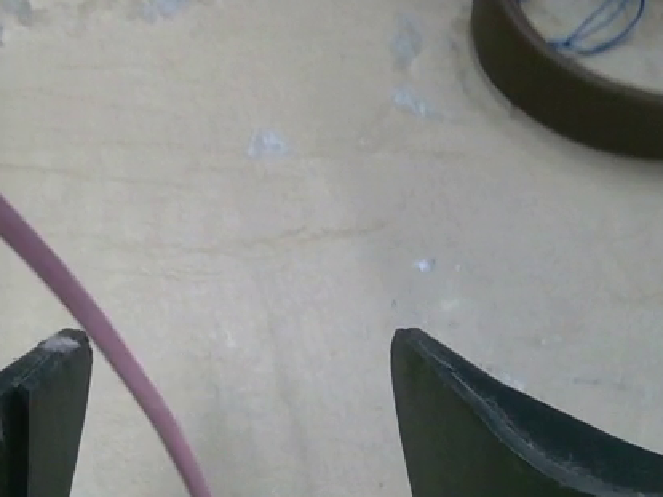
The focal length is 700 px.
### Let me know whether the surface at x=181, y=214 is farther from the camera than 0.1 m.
Yes

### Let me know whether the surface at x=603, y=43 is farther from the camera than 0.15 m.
Yes

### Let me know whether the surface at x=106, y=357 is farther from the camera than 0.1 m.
Yes

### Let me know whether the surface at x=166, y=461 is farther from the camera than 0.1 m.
Yes

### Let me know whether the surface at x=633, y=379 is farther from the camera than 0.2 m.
Yes

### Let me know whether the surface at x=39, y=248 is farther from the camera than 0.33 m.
No

